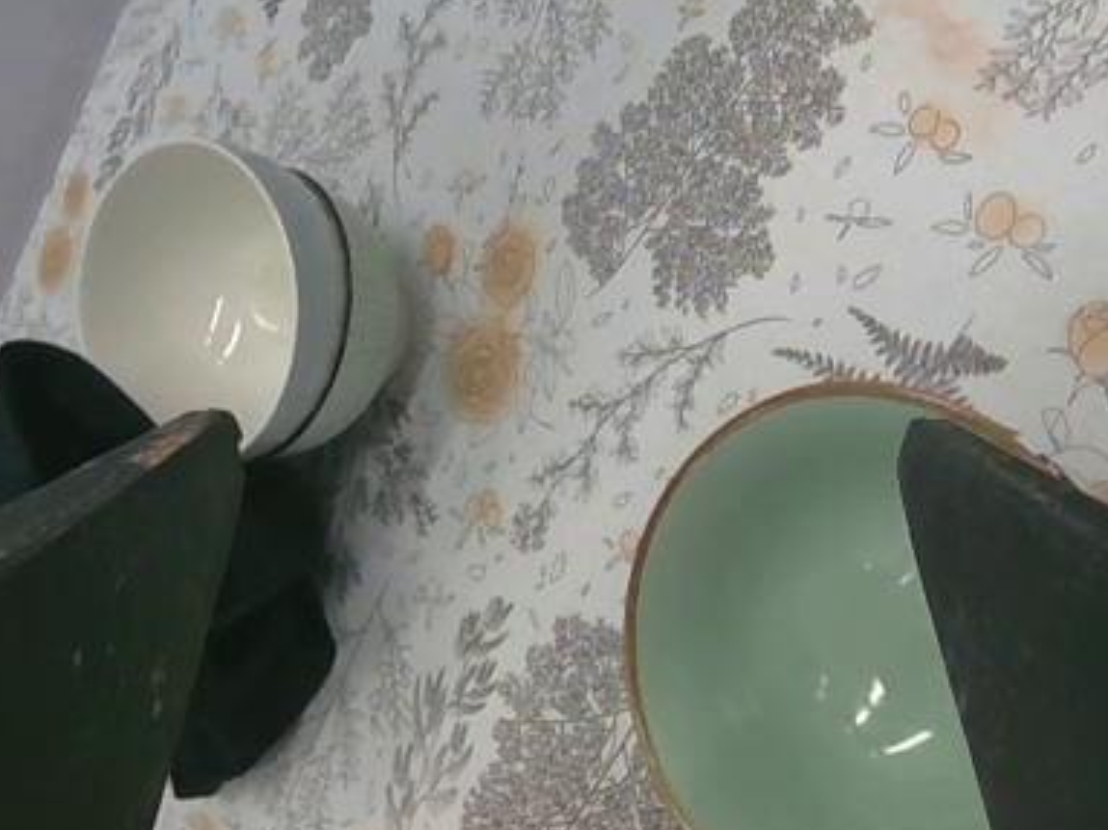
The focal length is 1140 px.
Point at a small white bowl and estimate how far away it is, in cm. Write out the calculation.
Pixel: (238, 287)
Edges: (88, 239), (397, 363)
Size in the image = √((397 − 88)² + (363 − 239)²) = 333 px
Physical size ≈ 12.9 cm
Depth = focal length × physical size ÷ size in the image = 1140 × 12.9 ÷ 333 = 44.2 cm
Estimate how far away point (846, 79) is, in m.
0.349
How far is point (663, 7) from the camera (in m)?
0.399
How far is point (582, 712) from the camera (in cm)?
37.9
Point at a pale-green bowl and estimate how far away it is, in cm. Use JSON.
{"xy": [797, 721], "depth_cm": 27.3}
